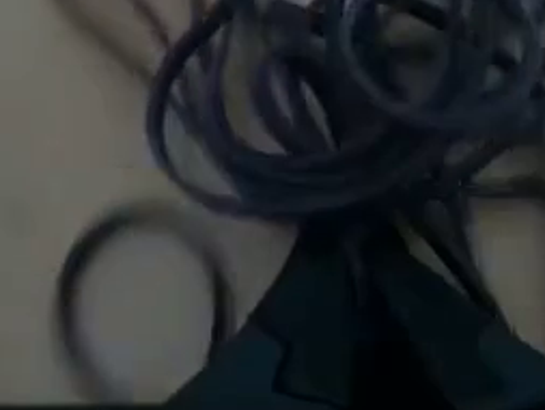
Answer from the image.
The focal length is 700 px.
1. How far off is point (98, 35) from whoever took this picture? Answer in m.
about 0.100 m
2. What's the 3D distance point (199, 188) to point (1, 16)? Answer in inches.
about 1.6 in
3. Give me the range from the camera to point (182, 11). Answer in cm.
about 10.1 cm
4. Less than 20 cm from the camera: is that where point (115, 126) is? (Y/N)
Y
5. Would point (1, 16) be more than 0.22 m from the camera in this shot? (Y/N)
N
